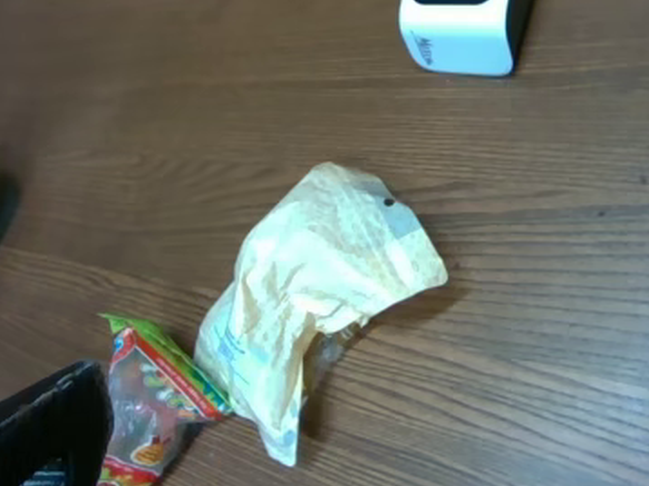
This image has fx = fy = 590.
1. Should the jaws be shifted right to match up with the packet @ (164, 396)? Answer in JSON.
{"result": false}
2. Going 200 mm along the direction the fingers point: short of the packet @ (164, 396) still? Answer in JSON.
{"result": true}
